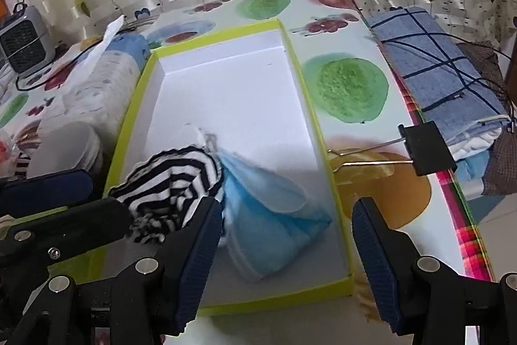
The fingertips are 2.4 inches off the work surface.
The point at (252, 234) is 1.1 inches above the work surface.
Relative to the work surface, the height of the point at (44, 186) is 3.4 inches.
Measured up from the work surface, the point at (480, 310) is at 3.6 inches.
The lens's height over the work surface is 6.9 inches.
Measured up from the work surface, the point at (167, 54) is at 1.0 inches.
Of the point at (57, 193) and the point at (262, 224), the point at (57, 193) is higher.
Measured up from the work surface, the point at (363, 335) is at 0.0 inches.
